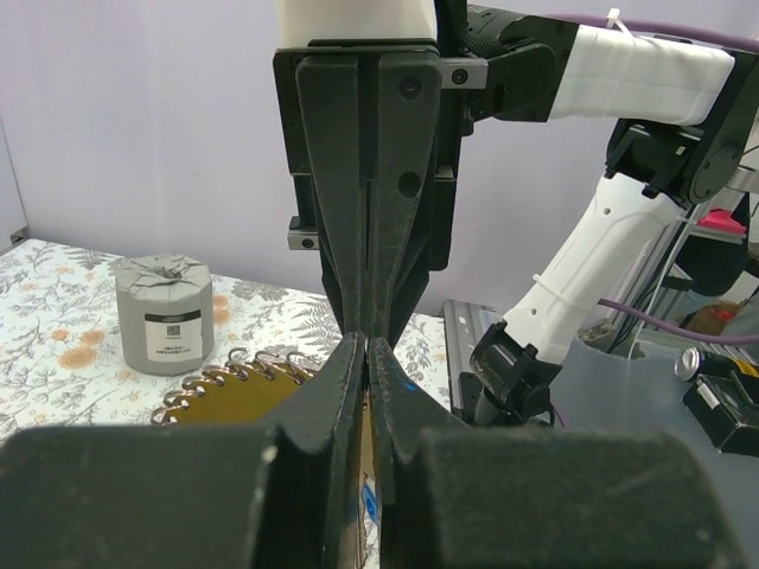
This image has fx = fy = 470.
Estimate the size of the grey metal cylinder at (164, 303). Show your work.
Real size ~ 14.9 cm
Edges: (161, 255), (170, 375)
Size in pixels = sqrt((170 - 161)**2 + (375 - 255)**2) = 120 px
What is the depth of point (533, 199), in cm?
72.2
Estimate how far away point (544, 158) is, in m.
0.688
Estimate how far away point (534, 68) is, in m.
0.252
